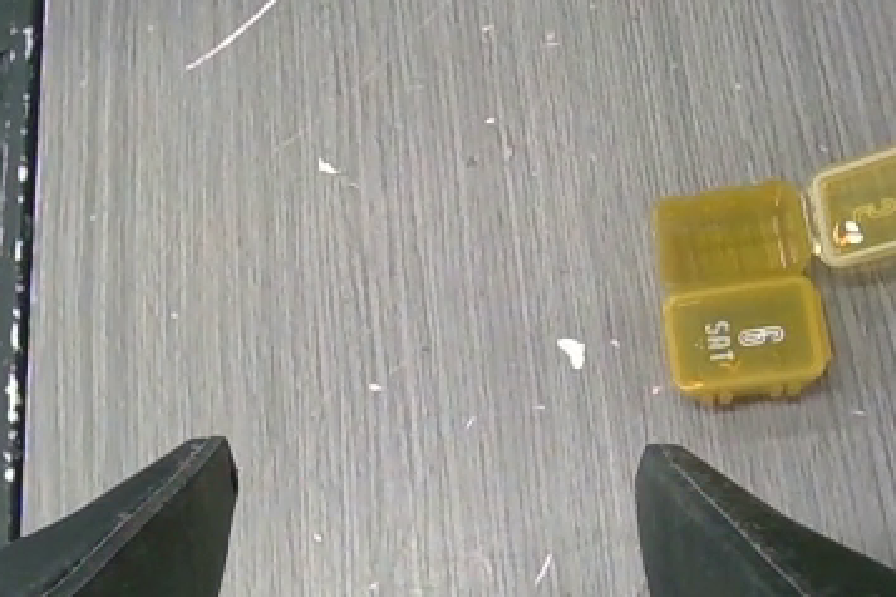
Width across the yellow pill box @ (x=746, y=337), please. I need it in centimetres. -> about 4.1 cm
How far is the yellow pill box @ (x=746, y=337) from me, looking through this camera, in centimetres? -> about 26.1 cm
